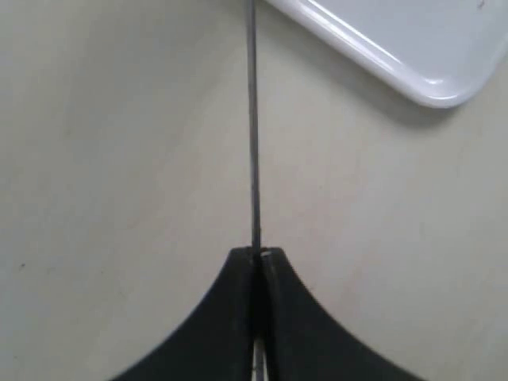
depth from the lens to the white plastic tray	9.6 inches
